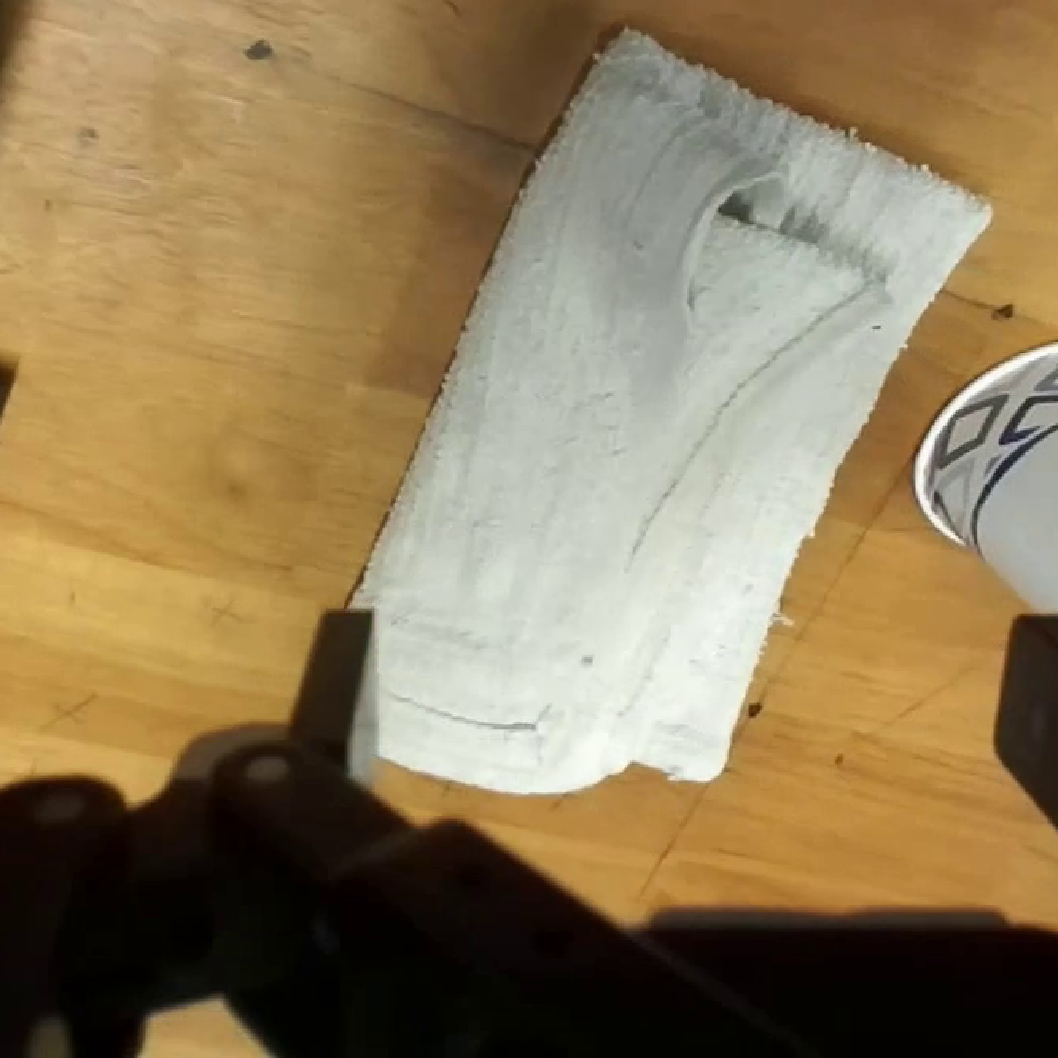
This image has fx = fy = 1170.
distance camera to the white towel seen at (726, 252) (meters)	0.28
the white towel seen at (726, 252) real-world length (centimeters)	22
